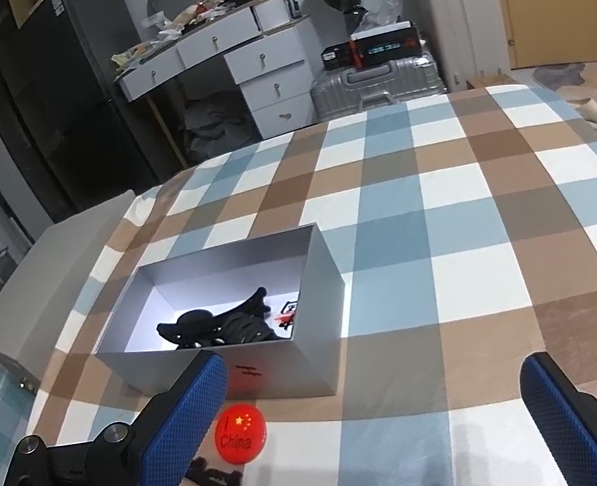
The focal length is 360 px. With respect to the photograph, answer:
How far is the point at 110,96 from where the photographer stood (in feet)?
5.339

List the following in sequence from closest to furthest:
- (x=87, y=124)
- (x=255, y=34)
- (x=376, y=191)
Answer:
1. (x=376, y=191)
2. (x=255, y=34)
3. (x=87, y=124)

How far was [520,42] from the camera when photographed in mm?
1454

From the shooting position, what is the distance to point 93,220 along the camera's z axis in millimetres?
586

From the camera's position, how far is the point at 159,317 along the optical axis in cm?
32.6

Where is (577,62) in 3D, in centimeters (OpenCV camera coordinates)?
(149.7, -105.5, 139.8)

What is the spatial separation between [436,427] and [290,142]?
48.4 centimetres

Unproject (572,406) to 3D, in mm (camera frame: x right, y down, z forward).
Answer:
(64, 41, 63)

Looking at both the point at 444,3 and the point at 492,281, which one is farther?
the point at 444,3

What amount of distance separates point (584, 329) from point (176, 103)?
7.432 feet

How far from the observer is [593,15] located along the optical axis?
1.183 m

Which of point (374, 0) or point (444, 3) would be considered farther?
point (374, 0)

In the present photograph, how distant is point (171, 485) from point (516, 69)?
2.153m

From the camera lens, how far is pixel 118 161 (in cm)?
188.5

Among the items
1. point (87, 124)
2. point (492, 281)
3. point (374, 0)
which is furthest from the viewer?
point (87, 124)

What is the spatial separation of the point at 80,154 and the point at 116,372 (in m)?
2.156

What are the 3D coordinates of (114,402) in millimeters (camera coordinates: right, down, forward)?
(-184, 146, 292)

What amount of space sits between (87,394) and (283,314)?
0.246m

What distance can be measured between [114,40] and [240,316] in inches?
82.64

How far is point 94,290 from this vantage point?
0.473 metres

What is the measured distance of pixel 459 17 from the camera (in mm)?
1086

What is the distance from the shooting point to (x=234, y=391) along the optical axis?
234 mm

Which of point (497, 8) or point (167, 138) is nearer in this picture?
point (497, 8)
